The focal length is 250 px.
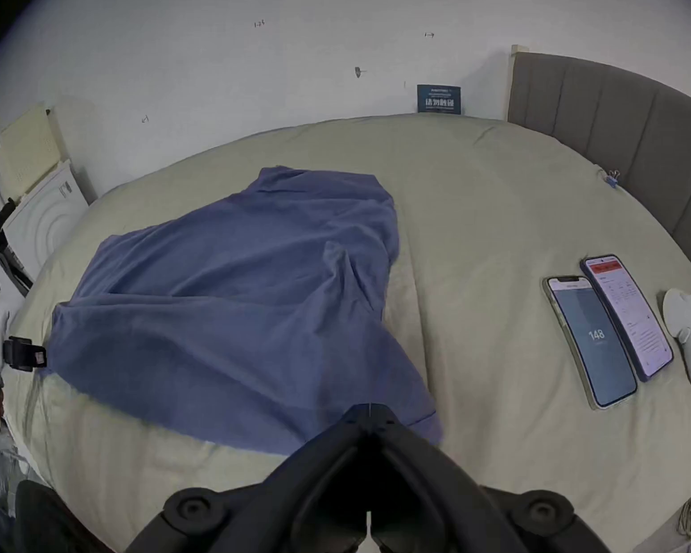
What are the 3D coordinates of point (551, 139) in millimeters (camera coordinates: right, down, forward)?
(549, -397, 475)

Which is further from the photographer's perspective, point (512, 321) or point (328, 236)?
point (328, 236)

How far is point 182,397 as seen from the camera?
17.5 cm

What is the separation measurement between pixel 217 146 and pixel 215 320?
1042 mm

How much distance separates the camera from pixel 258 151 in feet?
2.12

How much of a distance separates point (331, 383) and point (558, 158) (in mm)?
636

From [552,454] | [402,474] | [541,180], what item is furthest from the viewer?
[541,180]

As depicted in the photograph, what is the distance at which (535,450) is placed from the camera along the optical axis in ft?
0.37

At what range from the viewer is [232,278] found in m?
0.26

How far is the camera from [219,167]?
0.61 m

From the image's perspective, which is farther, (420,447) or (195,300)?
(195,300)

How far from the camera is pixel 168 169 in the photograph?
84.2 cm

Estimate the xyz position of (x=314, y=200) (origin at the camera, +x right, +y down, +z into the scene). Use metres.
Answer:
(-0.041, -0.097, 0.316)

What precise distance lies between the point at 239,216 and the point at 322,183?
4.80 inches

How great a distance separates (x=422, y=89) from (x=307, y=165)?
69.6 centimetres

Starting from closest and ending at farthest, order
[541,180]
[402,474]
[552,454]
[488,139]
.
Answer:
[402,474] → [552,454] → [541,180] → [488,139]

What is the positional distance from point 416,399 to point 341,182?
274mm

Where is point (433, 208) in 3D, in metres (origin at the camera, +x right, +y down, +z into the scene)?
(0.113, -0.090, 0.310)

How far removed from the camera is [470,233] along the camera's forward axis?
0.884 ft

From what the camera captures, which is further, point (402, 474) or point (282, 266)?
point (282, 266)

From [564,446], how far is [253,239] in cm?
36.2

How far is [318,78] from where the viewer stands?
0.78m

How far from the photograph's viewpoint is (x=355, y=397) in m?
0.16
